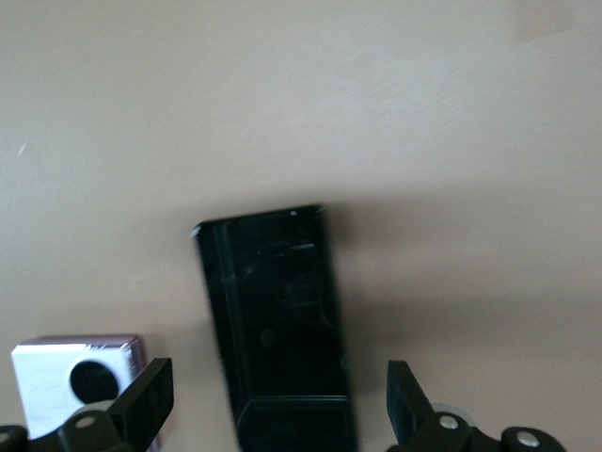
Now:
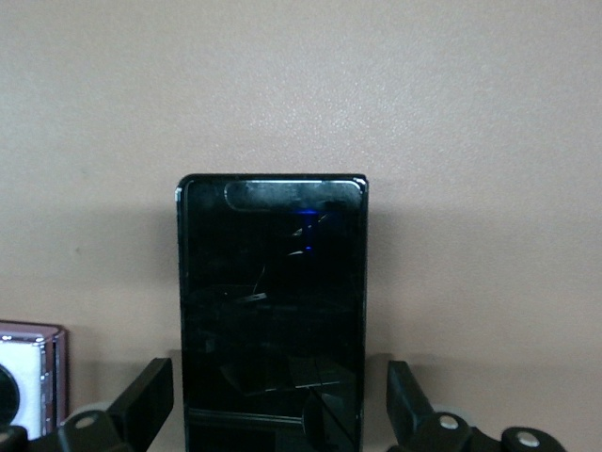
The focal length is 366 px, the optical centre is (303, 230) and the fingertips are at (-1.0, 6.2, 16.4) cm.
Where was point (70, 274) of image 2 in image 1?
[135, 299]
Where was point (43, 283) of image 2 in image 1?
[120, 307]
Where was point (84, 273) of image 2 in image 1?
[144, 297]
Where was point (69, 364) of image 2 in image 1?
[145, 359]
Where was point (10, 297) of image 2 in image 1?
[101, 319]
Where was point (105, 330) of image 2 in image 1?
[165, 334]
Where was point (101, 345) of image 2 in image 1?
[164, 344]
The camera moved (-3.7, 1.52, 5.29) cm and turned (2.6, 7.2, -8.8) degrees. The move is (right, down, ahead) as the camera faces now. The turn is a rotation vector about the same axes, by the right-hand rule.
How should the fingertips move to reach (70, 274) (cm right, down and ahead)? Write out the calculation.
Match in image 1: (135, 299)
Lens distortion: small, but there's too little parallax to triangulate reliably
Estimated depth ~ 14.9 cm
Right of the camera = (x - centre x) * depth / focal length = (70 - 303) * 14.9 / 366 = -9.5 cm
Down from the camera = (y - centre y) * depth / focal length = (274 - 230) * 14.9 / 366 = 1.8 cm
Offset = (right, down, depth) - fingertips = (-9.5, 1.8, 14.9) - (-1.0, 6.2, 16.4) = (-8.5, -4.4, -1.5) cm
Between the fingers? no
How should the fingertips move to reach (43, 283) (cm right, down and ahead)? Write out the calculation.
Match in image 1: (120, 307)
Lens distortion: small
Without the rotation = (120, 307) rotated by (-2.6, -7.2, 8.8) degrees = (44, 296)
Parallax in y = 296 - 283 = 13 px
Pixels from centre = 296 - 230 = 66 px
Depth = (focal length * move down - pixels from centre * move ahead) / parallax = (366 * 1.52 - 66 * 5.29) / 13 = (556.32 - 349.14) / 13 = 207.18 / 13 = 15.9 cm
Right of the camera ~ -11.5 cm
Down from the camera ~ 2.4 cm
Offset = (right, down, depth) - fingertips = (-11.5, 2.4, 15.9) - (-1.0, 6.2, 16.4) = (-10.5, -3.8, -0.5) cm
Between the fingers? no
